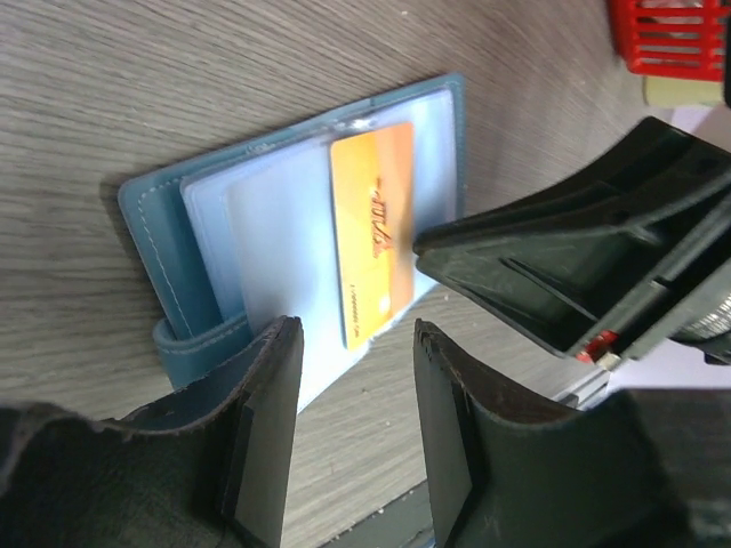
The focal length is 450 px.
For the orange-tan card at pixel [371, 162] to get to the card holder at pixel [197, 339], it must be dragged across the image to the left.
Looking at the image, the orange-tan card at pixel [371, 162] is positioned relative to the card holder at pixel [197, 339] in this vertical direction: up.
